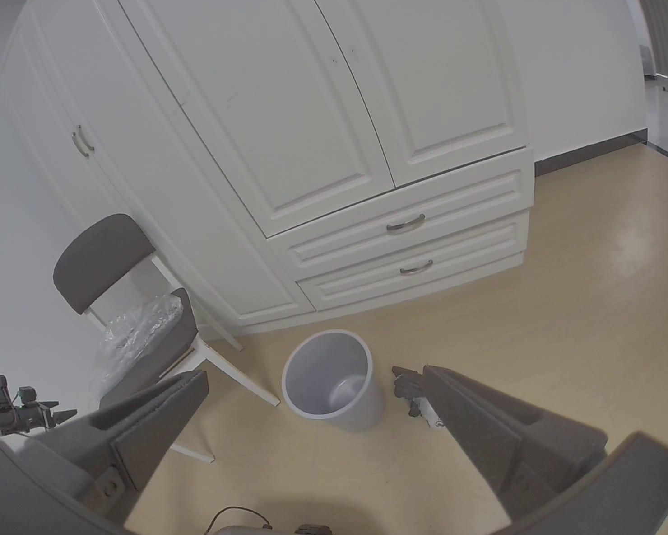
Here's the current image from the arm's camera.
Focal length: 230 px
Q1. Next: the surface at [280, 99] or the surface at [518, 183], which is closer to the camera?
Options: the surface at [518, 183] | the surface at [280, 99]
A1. the surface at [280, 99]

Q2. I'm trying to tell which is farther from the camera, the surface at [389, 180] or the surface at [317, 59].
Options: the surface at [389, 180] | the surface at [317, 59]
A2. the surface at [389, 180]

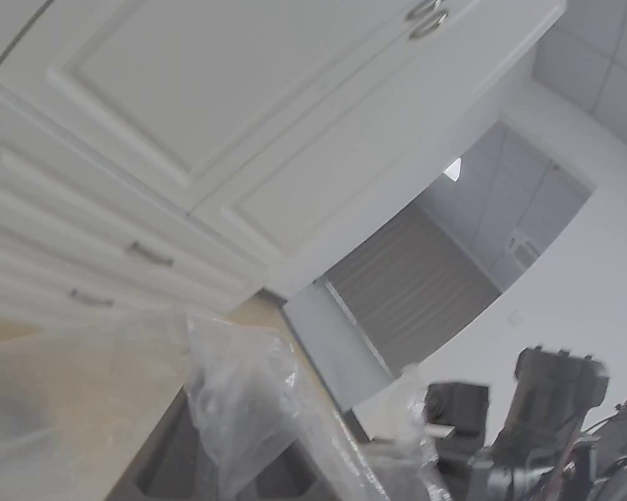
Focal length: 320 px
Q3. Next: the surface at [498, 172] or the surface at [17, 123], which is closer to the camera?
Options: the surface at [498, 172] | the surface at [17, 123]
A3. the surface at [17, 123]

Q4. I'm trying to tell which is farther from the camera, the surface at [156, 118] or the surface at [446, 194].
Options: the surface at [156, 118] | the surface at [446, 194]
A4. the surface at [446, 194]

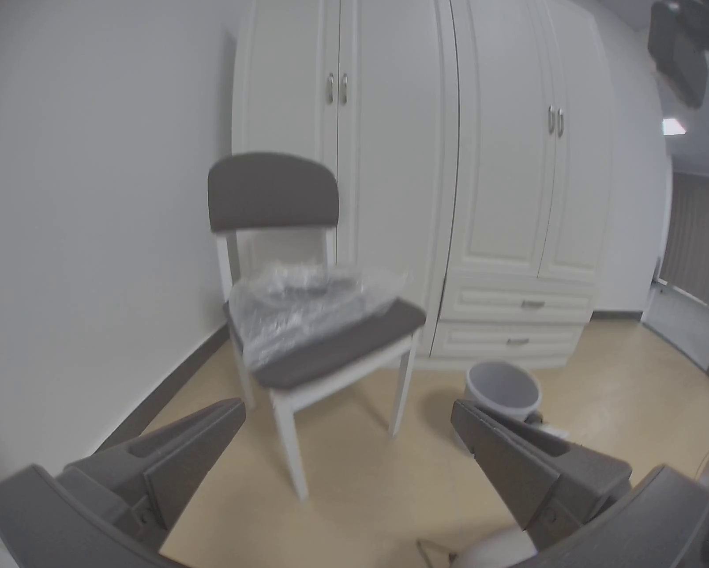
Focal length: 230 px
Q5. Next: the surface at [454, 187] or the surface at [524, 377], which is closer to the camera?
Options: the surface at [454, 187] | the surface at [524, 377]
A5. the surface at [524, 377]

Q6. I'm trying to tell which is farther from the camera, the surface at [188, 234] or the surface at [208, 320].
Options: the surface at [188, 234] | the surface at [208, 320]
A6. the surface at [208, 320]

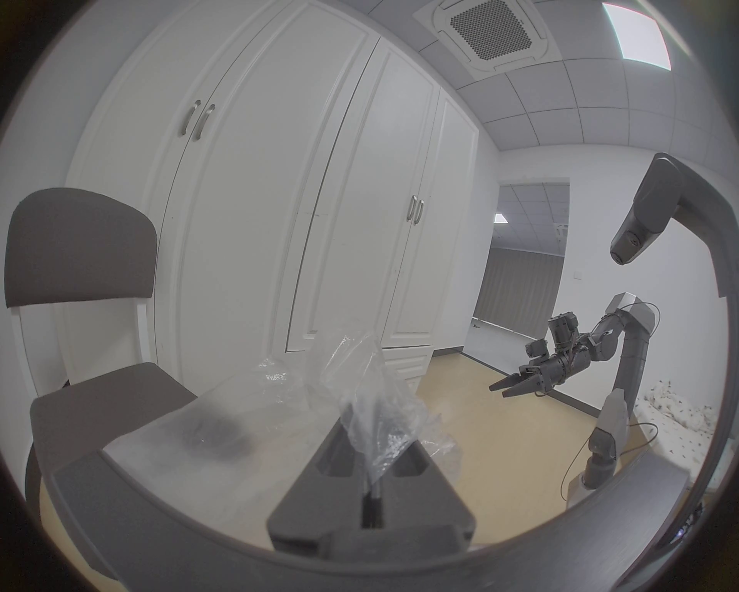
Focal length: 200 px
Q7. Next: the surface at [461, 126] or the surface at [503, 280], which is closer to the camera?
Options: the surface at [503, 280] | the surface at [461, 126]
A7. the surface at [461, 126]

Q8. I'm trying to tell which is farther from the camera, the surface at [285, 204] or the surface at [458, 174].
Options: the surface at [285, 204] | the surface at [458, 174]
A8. the surface at [458, 174]

